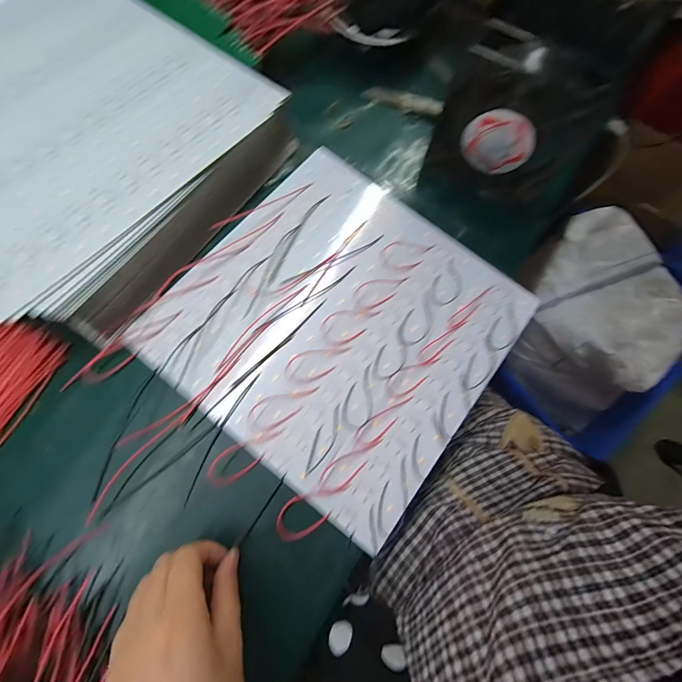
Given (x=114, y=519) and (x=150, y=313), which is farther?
(x=150, y=313)

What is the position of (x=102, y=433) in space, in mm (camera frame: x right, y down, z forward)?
(-197, 76, 277)

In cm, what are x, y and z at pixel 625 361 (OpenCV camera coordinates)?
(57.9, 4.2, 68.4)

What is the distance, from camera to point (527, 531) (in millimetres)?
239

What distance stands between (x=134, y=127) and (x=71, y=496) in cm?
30.5

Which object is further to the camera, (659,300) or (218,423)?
(659,300)

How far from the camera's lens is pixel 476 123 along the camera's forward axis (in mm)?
303

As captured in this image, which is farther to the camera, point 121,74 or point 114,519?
point 121,74

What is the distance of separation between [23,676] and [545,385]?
0.964m

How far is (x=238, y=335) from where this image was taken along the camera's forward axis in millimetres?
298

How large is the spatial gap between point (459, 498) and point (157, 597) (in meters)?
0.272

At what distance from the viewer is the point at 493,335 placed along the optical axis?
1.045 ft

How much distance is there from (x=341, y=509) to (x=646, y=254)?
97.2cm

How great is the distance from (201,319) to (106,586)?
0.212 m

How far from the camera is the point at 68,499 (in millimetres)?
259

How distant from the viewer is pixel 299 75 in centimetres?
36.5

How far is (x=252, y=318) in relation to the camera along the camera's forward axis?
0.993 feet

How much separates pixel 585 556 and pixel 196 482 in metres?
0.276

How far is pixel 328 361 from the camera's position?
0.978 feet

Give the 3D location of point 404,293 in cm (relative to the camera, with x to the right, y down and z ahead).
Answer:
(6.1, -4.6, 32.3)

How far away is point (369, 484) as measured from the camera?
27.6 cm

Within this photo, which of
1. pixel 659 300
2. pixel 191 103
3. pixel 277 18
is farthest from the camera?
pixel 659 300

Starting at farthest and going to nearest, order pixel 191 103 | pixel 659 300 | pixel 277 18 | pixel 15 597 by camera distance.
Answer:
pixel 659 300 → pixel 277 18 → pixel 191 103 → pixel 15 597
